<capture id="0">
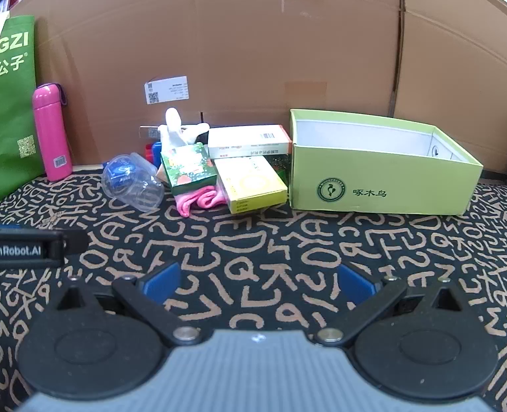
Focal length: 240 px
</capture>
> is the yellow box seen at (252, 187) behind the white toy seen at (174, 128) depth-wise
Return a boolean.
false
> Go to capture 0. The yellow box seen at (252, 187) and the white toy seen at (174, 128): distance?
14.4 centimetres
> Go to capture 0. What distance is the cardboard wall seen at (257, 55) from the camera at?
32.8 centimetres
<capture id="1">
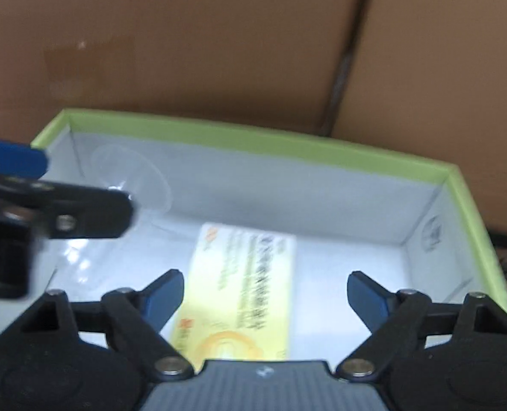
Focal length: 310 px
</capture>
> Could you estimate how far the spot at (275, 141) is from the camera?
18.8 centimetres
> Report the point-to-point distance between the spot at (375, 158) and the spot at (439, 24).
9.4 centimetres
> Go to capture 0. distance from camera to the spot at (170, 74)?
34.6 centimetres
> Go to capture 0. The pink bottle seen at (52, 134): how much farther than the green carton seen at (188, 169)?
4.7 centimetres
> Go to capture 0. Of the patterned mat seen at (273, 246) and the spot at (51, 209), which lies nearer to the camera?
the patterned mat seen at (273, 246)
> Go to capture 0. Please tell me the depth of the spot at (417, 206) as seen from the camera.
27.8 centimetres
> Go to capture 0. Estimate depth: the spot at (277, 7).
27.8 centimetres
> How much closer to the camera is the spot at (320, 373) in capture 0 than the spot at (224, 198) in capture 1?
17.7 centimetres
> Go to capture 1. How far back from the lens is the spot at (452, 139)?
19.1 centimetres
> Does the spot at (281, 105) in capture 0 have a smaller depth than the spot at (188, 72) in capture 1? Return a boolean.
false
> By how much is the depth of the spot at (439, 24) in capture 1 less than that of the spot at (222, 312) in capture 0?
5.0 centimetres
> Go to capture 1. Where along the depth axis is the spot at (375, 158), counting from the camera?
18.8 centimetres
